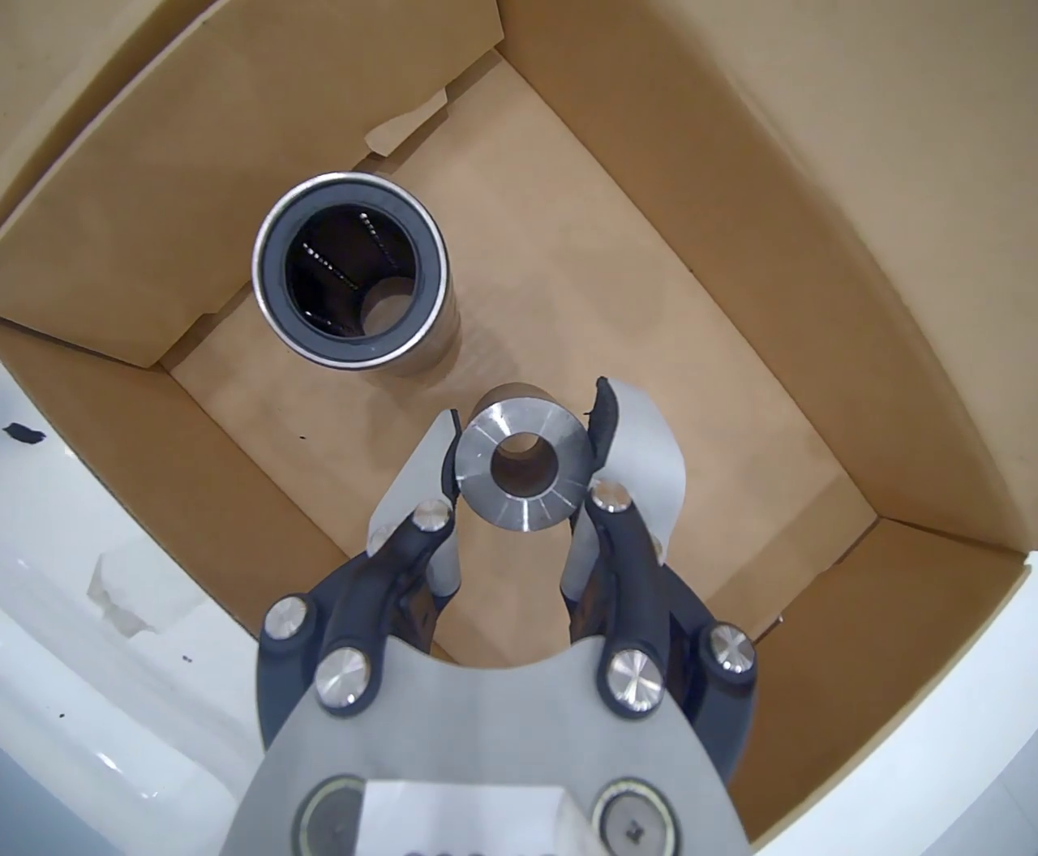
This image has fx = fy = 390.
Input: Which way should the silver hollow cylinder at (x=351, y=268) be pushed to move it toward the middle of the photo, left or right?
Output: Right.
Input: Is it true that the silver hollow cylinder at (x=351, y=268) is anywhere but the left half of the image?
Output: No.
